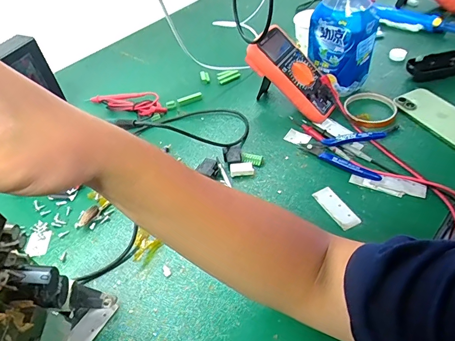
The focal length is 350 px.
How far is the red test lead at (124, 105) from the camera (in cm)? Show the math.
Edges: (90, 101), (159, 96)
Real size parallel to the image plane ≈ 13.1 cm
Size in the image = √((159 - 90)² + (101 - 96)²) = 69 px
Depth = focal length · real size / size in the image = 350 · 13.1 / 69 = 66.4 cm
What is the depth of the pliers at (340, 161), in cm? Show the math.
Edges: (298, 144), (381, 179)
Real size parallel to the image plane ≈ 13.2 cm
Size in the image = √((381 - 298)² + (179 - 144)²) = 90 px
Depth = focal length · real size / size in the image = 350 · 13.2 / 90 = 51.3 cm
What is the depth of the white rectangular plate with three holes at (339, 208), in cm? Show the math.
Edges: (318, 190), (353, 227)
Real size parallel to the image plane ≈ 6.7 cm
Size in the image = √((353 - 318)² + (227 - 190)²) = 51 px
Depth = focal length · real size / size in the image = 350 · 6.7 / 51 = 46.0 cm
